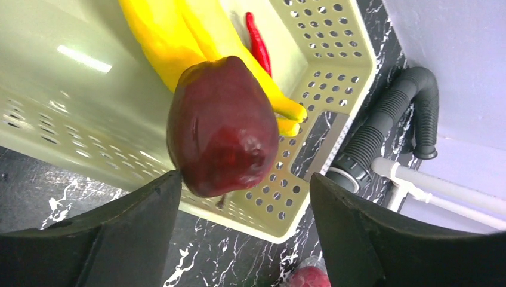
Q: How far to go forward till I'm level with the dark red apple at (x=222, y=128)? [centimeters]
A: 0.5
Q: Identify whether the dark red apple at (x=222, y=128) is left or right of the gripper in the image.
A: left
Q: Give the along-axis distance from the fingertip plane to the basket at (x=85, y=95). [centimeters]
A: 5.8
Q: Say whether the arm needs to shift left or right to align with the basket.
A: left
